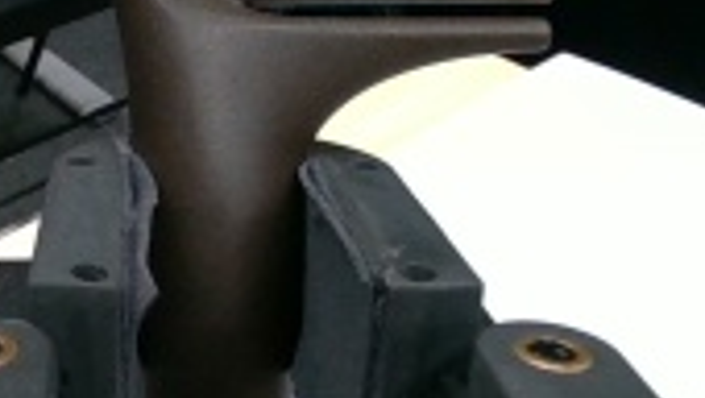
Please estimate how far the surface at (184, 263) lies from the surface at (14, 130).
about 1536 mm
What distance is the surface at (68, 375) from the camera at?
about 76 mm
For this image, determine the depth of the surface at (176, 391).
about 101 mm
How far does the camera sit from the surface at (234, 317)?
about 101 mm
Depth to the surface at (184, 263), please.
about 100 mm
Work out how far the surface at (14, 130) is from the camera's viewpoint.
about 1518 mm
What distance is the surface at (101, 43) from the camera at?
about 1772 mm
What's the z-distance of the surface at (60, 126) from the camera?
about 1528 mm
